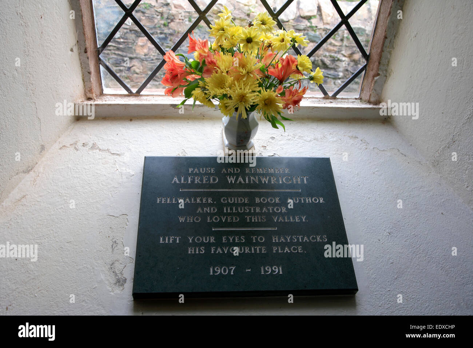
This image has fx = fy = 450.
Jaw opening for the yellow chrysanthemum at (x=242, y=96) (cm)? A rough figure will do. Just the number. 7
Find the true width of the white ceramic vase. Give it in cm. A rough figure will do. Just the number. 8
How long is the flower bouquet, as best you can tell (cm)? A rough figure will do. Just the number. 33
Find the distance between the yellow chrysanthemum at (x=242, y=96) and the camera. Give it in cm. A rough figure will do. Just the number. 89
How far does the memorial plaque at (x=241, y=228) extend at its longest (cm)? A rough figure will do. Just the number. 47
